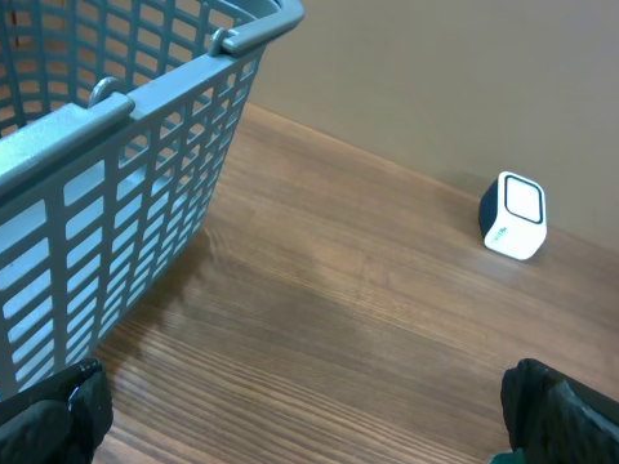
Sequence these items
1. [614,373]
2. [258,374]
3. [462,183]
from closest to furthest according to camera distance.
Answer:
[258,374] → [614,373] → [462,183]

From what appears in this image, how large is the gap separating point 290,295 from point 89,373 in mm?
397

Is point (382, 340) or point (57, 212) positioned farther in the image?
point (382, 340)

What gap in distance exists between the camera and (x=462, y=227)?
27.62 inches

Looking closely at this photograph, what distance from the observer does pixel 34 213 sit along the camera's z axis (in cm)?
18.9

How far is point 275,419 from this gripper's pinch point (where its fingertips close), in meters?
0.314

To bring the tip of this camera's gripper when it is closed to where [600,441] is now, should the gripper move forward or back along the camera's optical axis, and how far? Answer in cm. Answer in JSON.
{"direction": "back", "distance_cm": 2.7}

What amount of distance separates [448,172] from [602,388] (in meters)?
0.419

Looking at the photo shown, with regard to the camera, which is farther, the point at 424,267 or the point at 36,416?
the point at 424,267

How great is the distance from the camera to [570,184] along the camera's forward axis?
74.7 cm

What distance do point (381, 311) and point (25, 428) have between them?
1.526 feet

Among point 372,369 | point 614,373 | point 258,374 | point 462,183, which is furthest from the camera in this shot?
point 462,183

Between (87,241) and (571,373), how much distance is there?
585 millimetres

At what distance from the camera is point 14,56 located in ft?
1.278

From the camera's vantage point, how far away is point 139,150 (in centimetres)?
25.1

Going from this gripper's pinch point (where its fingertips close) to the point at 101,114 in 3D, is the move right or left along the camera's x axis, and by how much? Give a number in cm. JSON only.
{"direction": "left", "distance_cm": 7.8}

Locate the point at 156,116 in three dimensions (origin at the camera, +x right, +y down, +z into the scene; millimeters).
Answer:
(-73, -55, 199)

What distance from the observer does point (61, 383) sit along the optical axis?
0.262 feet

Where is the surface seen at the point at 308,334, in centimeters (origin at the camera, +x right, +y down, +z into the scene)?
(0.0, 11.1, 45.2)

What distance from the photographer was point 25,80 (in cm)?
41.7

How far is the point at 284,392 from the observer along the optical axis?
1.303 ft

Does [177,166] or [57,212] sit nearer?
[57,212]

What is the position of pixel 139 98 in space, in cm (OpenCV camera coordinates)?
(-7.8, -6.2, 19.4)

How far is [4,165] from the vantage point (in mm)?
128

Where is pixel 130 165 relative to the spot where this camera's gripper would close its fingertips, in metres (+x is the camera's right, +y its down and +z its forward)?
(-0.094, -0.069, 0.127)

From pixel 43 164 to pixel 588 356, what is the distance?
673 mm

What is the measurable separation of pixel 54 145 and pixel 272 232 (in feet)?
1.349
